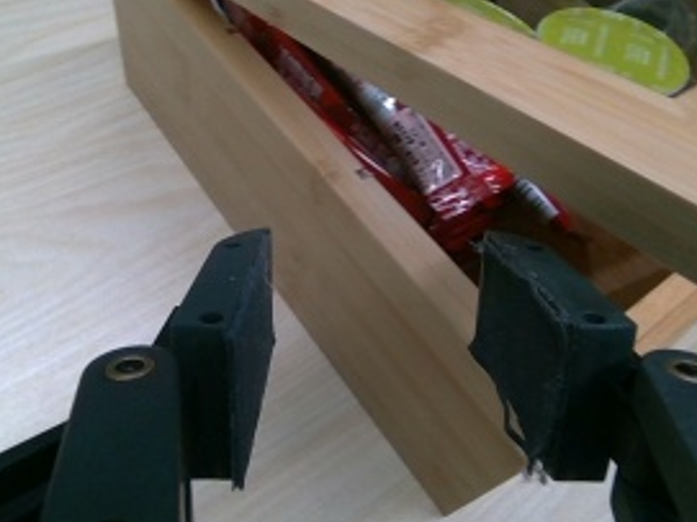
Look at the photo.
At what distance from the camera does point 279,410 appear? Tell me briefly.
0.184 m from the camera.
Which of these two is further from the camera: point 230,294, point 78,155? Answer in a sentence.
Point 78,155 is farther.
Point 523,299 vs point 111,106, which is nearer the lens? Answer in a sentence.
Point 523,299 is nearer.
